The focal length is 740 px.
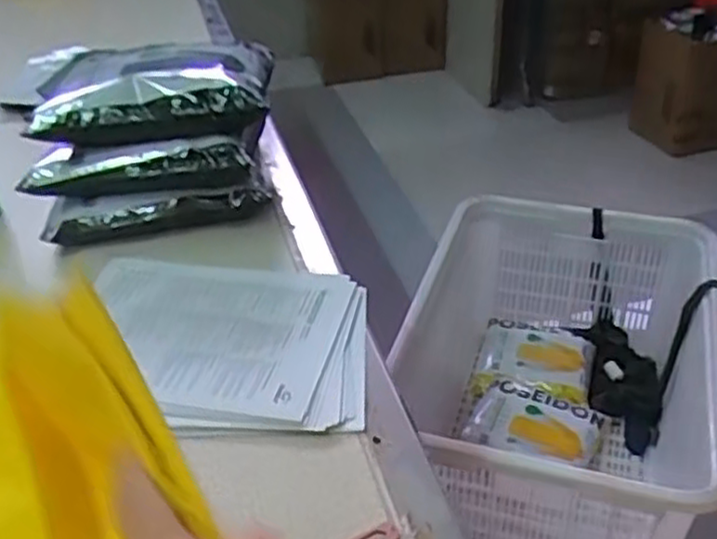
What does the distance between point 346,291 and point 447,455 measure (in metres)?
0.566

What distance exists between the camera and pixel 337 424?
66.7 centimetres

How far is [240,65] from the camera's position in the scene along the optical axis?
3.083ft

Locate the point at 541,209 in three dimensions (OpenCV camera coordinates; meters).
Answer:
(0.482, -0.158, 1.956)

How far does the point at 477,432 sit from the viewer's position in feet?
5.859

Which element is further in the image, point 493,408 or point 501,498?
point 493,408

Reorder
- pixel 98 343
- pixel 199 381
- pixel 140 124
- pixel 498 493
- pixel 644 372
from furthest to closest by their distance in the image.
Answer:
pixel 644 372, pixel 498 493, pixel 140 124, pixel 199 381, pixel 98 343

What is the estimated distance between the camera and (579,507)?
4.550 ft

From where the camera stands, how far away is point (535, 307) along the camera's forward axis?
2.203 meters

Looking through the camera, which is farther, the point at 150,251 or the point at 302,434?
the point at 150,251

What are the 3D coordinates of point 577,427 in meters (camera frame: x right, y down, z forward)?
(0.530, 0.382, 1.797)

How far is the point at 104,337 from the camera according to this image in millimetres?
349

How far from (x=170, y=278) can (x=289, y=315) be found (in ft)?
0.540

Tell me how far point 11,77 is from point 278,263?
0.950m

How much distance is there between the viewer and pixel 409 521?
58.3 cm

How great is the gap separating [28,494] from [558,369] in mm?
1757

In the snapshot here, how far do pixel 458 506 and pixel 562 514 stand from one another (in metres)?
0.202

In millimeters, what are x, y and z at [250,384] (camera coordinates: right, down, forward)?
(-104, 110, 709)

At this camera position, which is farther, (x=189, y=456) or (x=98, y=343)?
(x=189, y=456)

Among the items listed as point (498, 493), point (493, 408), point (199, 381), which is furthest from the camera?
point (493, 408)

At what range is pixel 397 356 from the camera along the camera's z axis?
180.8 centimetres

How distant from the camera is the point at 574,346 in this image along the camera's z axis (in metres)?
2.043

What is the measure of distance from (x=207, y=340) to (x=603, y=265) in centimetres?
153.1
